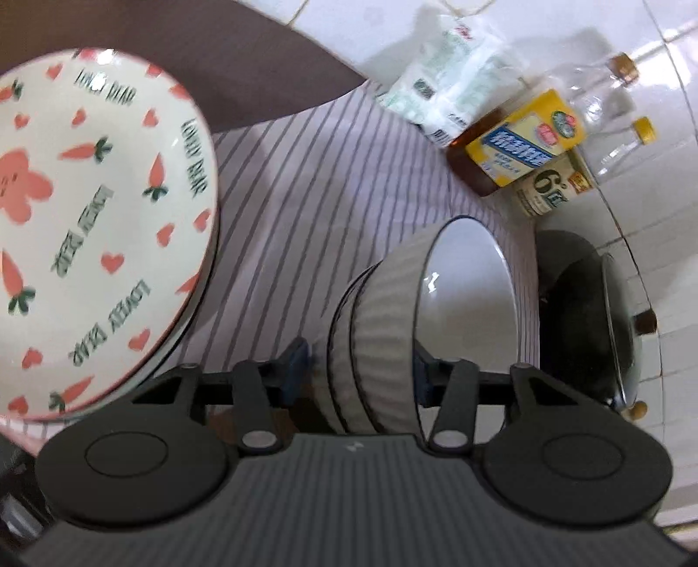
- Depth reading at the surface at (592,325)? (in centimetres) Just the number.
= 33.7
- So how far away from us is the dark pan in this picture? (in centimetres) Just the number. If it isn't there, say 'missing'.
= 35.8
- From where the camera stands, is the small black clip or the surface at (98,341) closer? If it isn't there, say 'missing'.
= missing
